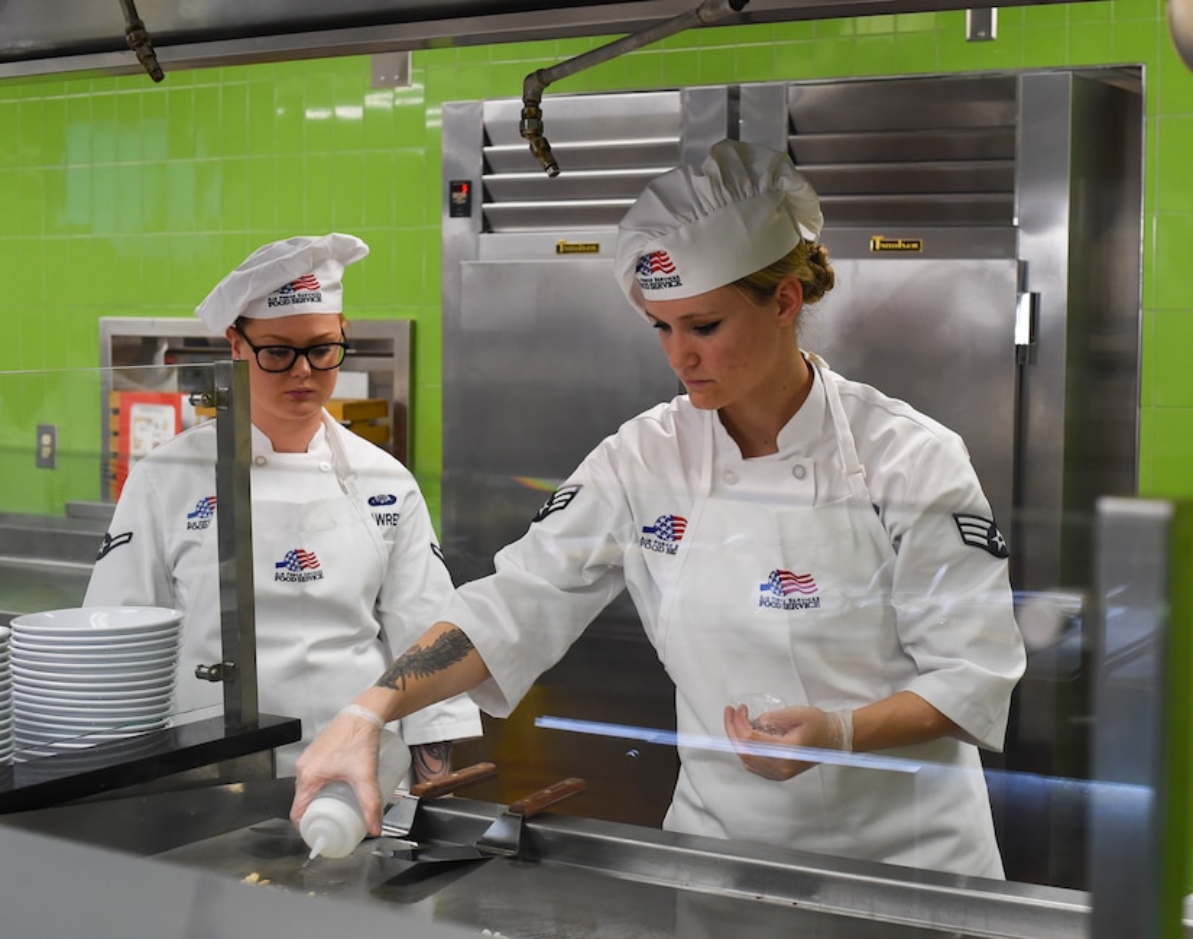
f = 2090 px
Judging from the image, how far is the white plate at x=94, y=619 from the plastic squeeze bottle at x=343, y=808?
41 cm
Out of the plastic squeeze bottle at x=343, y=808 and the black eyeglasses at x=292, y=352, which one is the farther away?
That's the black eyeglasses.
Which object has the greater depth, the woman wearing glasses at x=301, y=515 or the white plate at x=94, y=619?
The woman wearing glasses, I'd say.
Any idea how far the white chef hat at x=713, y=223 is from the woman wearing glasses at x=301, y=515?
Around 68 cm, point to point.
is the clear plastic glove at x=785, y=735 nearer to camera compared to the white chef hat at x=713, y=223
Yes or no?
yes
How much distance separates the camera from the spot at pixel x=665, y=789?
About 233 cm.
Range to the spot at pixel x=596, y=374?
Somewhere near 425 cm.
